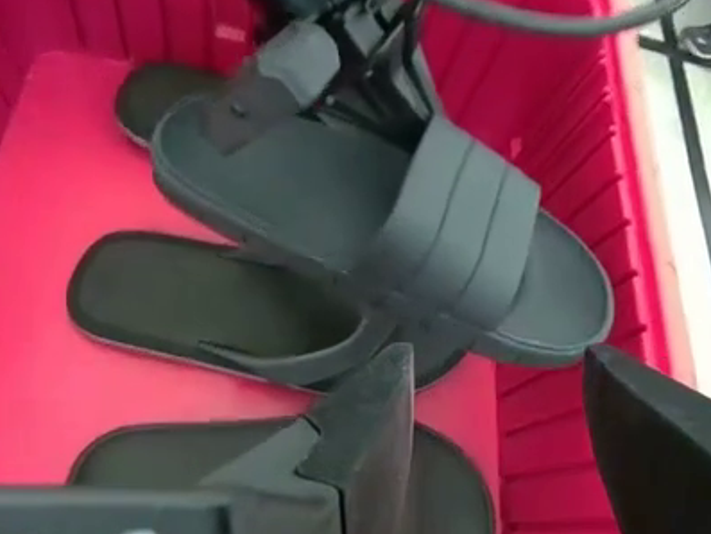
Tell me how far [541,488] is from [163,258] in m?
0.308

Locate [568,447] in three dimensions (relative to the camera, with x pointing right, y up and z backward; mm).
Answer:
(132, -112, -345)

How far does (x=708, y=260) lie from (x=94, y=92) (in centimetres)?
178.0

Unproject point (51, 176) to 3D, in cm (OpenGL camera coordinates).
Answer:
(-22.3, 6.7, -46.6)

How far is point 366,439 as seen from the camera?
68mm

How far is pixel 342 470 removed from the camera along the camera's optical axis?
0.201 feet

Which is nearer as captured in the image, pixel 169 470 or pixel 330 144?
pixel 330 144

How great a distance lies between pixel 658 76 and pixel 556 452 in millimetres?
2132

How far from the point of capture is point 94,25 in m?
0.483

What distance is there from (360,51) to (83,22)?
1.078 feet

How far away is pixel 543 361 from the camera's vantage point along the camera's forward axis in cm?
27.2

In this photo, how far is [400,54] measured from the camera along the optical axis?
27.7 centimetres

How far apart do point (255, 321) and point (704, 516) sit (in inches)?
15.10

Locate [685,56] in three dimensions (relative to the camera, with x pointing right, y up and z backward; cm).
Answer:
(129.9, 83.6, -212.2)

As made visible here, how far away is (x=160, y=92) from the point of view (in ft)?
1.620

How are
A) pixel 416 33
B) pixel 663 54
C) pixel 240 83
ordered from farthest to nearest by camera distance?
1. pixel 663 54
2. pixel 416 33
3. pixel 240 83

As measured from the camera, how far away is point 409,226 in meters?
0.247

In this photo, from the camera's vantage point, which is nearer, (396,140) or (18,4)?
(396,140)

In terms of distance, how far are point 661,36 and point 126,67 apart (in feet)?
7.481

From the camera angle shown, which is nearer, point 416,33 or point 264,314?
point 416,33

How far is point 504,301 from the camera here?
25.5 cm

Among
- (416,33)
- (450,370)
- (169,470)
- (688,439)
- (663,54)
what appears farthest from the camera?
(663,54)

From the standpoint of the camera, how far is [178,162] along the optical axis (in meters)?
0.286
